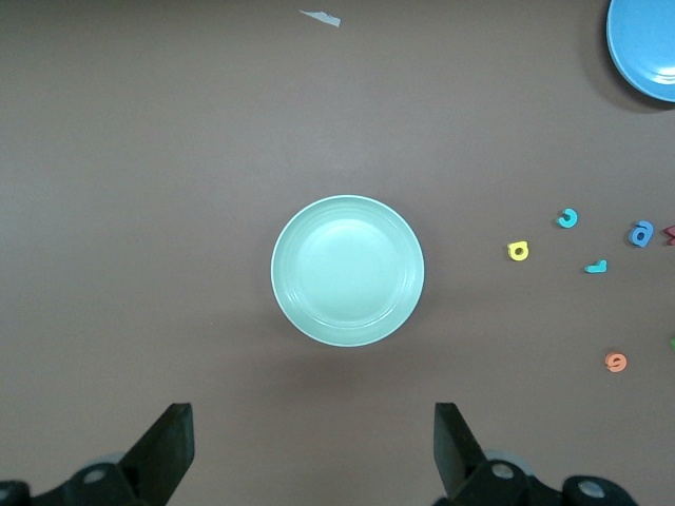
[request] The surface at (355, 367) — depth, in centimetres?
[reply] It's 56.6 centimetres away.
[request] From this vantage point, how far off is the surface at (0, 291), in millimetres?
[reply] It's 555 millimetres away.
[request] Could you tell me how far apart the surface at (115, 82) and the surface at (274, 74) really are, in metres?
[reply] Just about 0.209 metres.
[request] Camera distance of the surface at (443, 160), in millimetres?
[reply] About 540 millimetres from the camera.
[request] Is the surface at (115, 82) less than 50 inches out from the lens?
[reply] yes
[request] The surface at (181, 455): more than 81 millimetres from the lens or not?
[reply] yes
